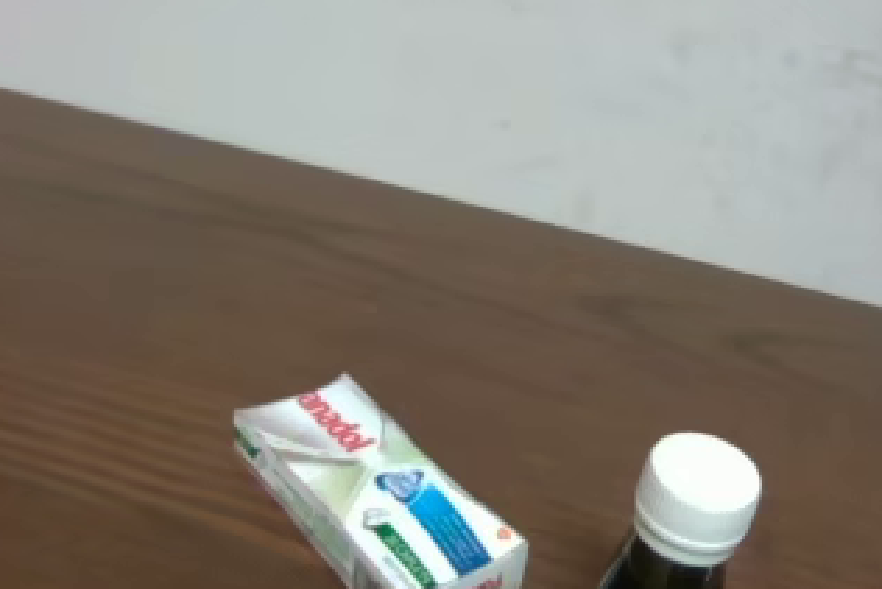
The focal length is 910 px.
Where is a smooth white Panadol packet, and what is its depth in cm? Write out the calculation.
Position in the image: (422, 551)
Opposite edges: (319, 548), (426, 458)
Size in the image = √((426 − 319)² + (548 − 458)²) = 140 px
Physical size ≈ 4.8 cm
Depth = focal length × physical size / size in the image = 910 × 4.8 / 140 = 31.2 cm
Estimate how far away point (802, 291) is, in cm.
60.5
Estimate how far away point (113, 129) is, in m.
0.61
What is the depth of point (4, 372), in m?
0.38
